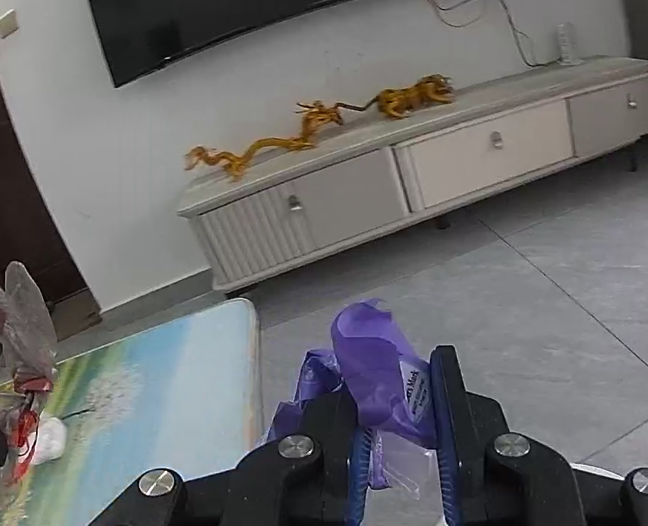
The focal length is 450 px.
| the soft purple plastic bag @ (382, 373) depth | 96 millimeters |
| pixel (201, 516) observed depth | 71 millimeters |
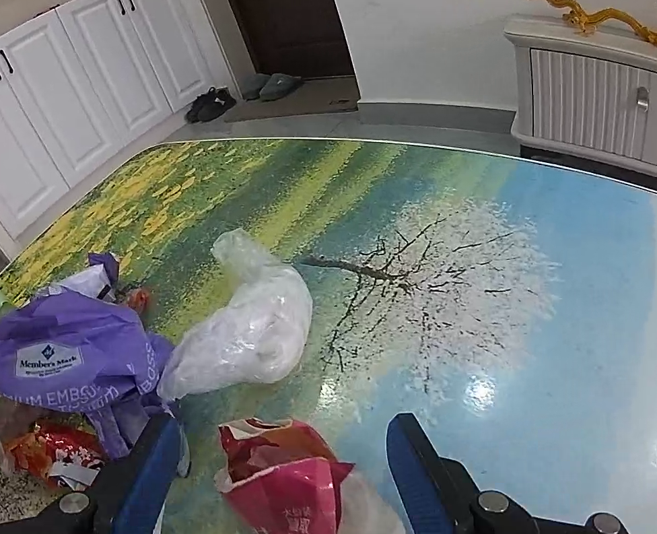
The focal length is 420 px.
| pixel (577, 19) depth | 745 millimeters |
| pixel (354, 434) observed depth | 136 millimeters |
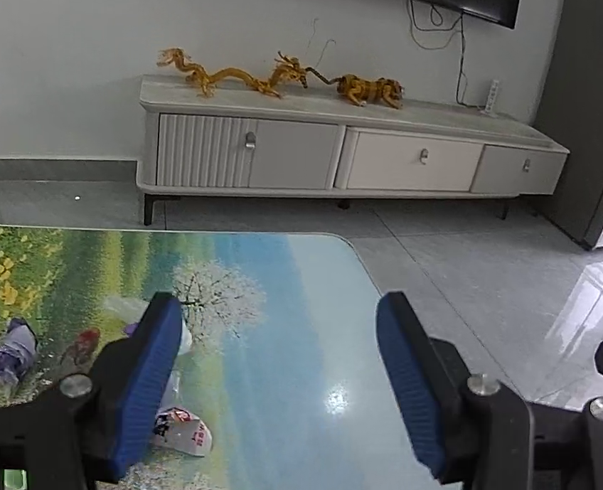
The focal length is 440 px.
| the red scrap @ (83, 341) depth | 348 millimeters |
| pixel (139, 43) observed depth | 1266 millimeters |
